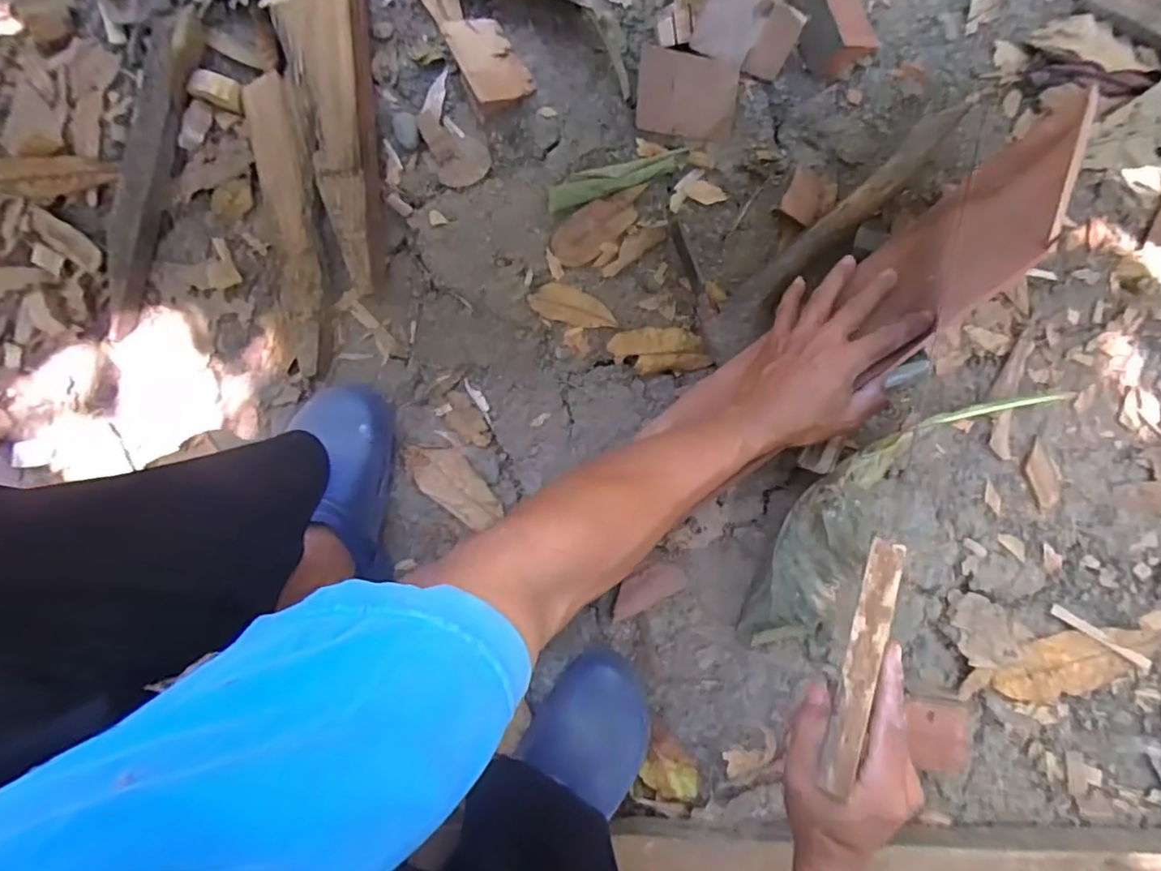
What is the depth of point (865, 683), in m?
0.361
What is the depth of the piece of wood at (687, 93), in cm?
58.2
